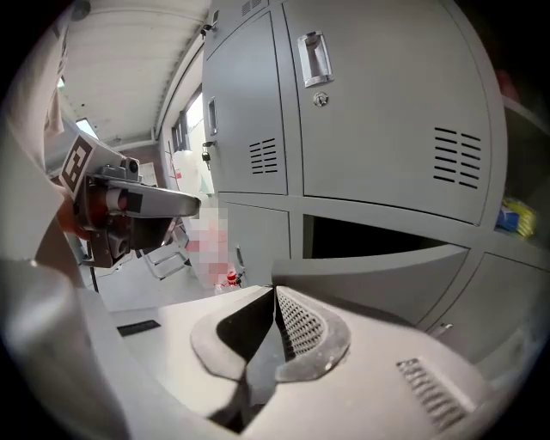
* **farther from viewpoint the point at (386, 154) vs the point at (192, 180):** the point at (192, 180)
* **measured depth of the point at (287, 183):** 0.22m
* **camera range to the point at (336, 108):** 0.13m
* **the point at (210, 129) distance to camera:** 0.30m
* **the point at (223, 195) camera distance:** 0.37m
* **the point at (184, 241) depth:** 2.13m
